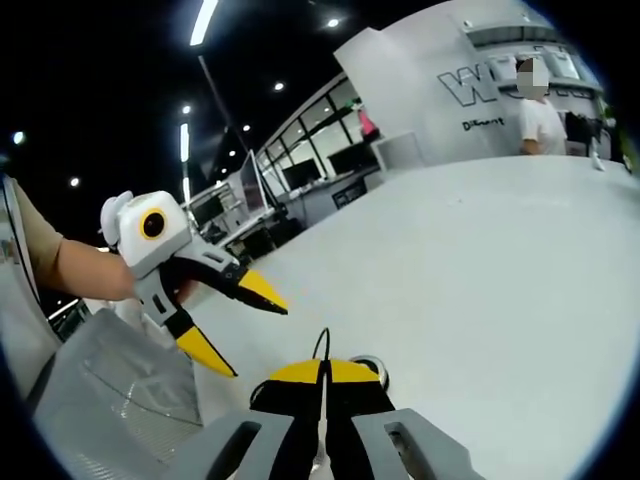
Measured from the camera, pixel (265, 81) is 93.1 inches away.
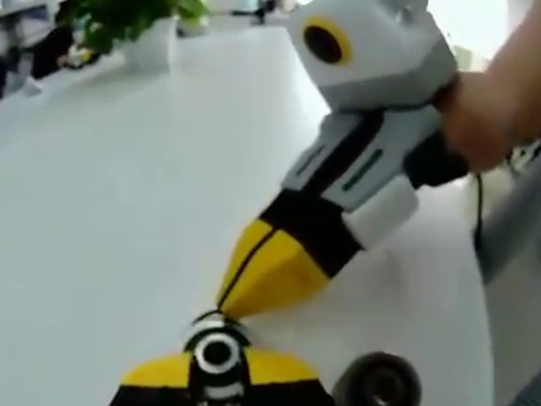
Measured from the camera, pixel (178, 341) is 5.5 inches away.
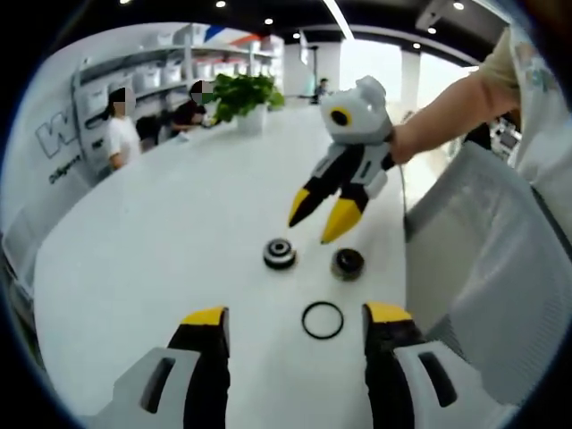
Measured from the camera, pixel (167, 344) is 5.8 inches away.
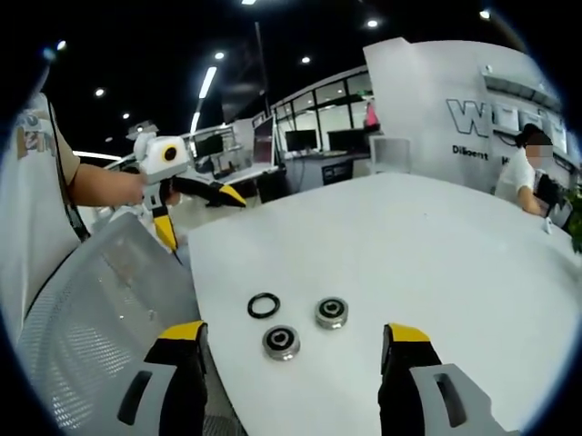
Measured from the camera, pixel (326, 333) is 8.1 inches away.
